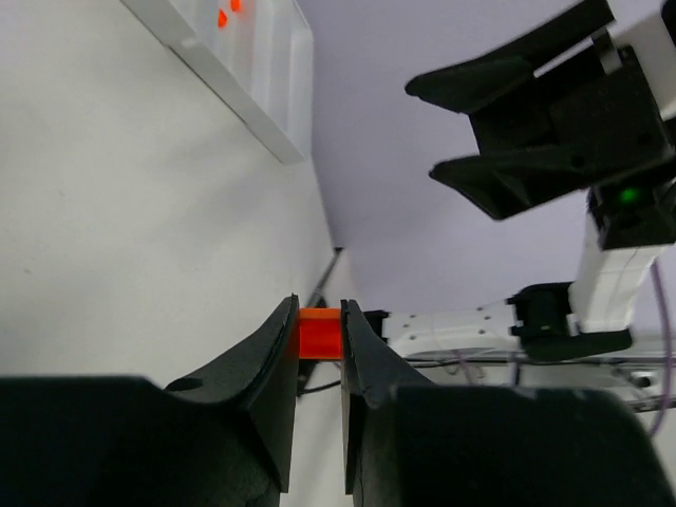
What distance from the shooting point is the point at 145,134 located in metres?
0.396

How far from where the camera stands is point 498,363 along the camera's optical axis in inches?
36.40

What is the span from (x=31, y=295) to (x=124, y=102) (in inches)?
7.52

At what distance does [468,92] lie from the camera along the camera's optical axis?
0.911 feet

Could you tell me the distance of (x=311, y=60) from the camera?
0.734 metres

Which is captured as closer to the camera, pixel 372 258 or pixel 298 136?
pixel 298 136

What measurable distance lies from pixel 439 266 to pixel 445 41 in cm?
44.9

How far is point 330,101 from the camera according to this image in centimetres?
80.7

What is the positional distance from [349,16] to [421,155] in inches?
11.22

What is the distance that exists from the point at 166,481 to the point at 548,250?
92.2cm

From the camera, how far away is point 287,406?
105mm

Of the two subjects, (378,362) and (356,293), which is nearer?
(378,362)

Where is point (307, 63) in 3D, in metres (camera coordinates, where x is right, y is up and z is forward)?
(-0.050, 0.338, 0.723)

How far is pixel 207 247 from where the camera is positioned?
0.477 metres

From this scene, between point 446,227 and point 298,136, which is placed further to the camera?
point 446,227

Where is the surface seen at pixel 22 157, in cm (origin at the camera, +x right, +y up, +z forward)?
(-21.7, 6.8, 28.3)

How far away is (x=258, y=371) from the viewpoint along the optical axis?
8.1 centimetres

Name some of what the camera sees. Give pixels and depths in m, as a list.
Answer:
- small orange lego (319, 333): 0.146 m
